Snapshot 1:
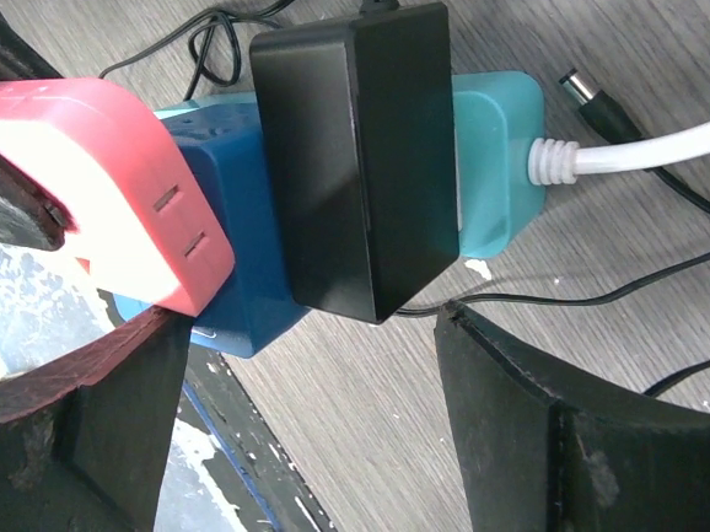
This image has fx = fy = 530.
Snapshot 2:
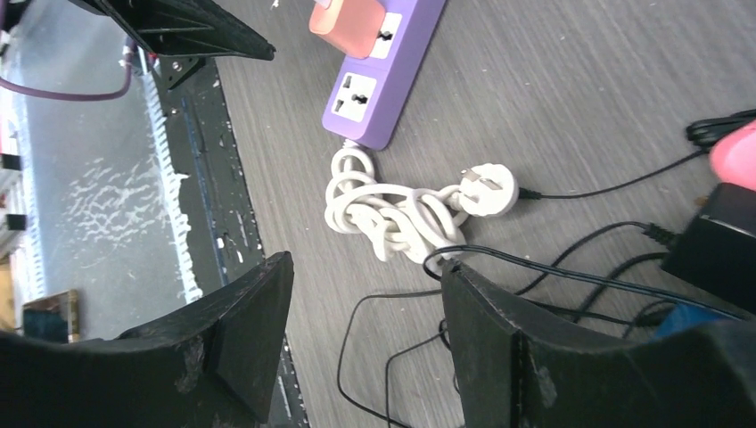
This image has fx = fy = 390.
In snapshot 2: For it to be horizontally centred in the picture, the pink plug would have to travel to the left.
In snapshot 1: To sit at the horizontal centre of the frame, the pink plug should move right.
